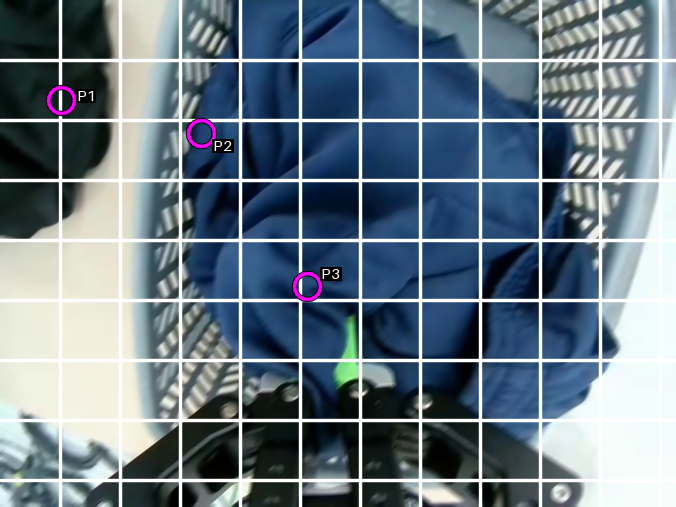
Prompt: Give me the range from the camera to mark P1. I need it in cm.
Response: 19.6cm

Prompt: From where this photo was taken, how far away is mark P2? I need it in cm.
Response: 16.3cm

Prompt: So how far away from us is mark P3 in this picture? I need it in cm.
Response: 12.5cm

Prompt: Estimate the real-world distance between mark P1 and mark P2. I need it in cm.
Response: 13.7cm

